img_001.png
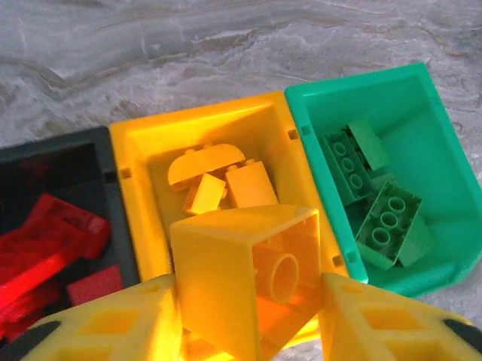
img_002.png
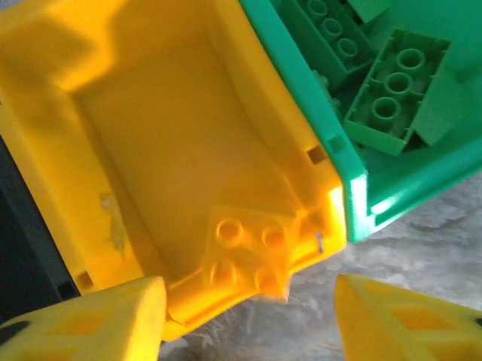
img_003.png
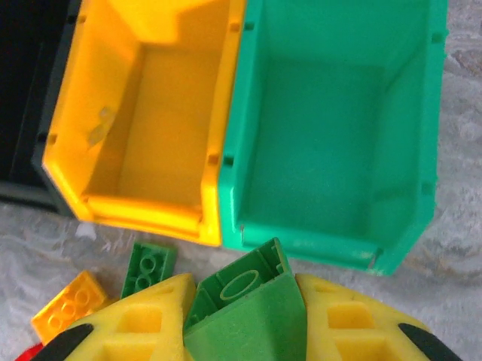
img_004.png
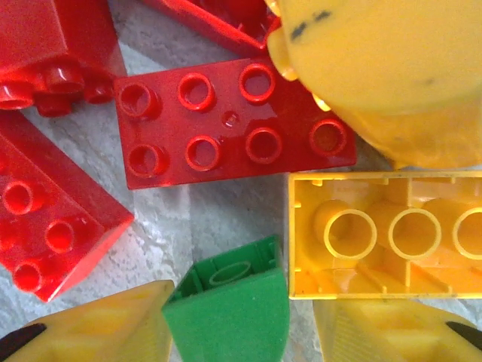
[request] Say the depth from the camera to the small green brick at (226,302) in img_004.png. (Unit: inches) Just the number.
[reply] 2.9
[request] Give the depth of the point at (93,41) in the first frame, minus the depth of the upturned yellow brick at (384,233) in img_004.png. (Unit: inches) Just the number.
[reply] 8.0
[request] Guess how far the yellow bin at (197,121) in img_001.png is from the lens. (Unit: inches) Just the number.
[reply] 7.8
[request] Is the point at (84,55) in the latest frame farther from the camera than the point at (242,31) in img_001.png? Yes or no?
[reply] no
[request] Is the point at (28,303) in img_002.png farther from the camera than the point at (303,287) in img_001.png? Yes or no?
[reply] yes
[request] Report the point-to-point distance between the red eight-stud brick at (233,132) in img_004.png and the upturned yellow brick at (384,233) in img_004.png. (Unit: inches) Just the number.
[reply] 1.9
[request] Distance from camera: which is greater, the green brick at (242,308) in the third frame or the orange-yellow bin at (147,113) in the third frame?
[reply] orange-yellow bin
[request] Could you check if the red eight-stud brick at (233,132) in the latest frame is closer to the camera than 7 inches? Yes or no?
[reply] yes
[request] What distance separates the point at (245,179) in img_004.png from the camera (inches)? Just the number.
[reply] 3.9
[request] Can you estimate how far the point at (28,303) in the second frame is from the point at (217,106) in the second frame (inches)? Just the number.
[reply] 7.5
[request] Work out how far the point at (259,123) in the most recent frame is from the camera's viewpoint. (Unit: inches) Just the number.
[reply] 3.1
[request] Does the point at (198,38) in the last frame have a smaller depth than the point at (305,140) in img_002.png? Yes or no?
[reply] yes
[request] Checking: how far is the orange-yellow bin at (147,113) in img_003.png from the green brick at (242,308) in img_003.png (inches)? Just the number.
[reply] 9.7
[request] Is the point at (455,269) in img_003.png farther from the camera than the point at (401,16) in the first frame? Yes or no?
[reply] no
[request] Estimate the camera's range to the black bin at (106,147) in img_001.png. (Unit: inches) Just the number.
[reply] 7.2
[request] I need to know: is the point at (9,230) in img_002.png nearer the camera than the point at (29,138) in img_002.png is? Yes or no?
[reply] no
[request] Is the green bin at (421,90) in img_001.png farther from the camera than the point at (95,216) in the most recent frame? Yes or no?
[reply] yes
